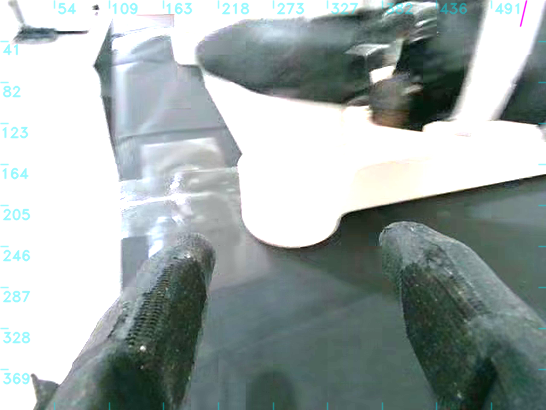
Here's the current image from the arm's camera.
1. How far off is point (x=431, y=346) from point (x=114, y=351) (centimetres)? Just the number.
6.1
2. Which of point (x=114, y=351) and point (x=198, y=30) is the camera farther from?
point (x=198, y=30)
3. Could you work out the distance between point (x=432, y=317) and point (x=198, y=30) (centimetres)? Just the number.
40.1
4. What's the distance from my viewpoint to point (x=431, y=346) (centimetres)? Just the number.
7.2
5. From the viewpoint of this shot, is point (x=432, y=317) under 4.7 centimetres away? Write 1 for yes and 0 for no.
0
